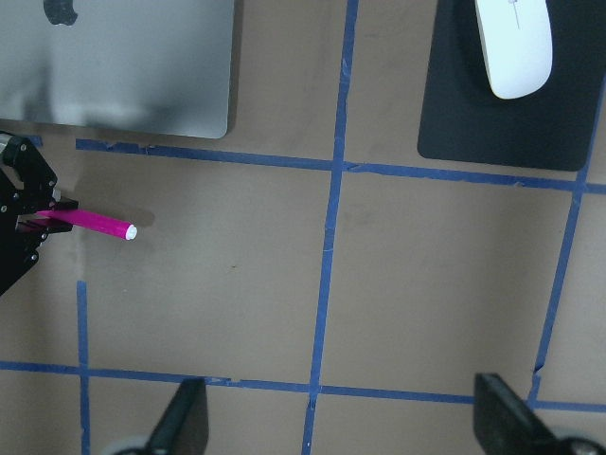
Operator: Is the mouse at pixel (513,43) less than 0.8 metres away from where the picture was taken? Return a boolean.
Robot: True
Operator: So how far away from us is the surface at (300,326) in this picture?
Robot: 0.458 metres
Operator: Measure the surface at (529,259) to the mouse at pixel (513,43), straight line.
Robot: 0.207 metres
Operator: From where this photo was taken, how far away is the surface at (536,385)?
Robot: 0.474 metres
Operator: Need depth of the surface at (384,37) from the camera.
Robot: 0.398 metres
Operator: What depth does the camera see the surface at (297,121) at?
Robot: 0.414 metres
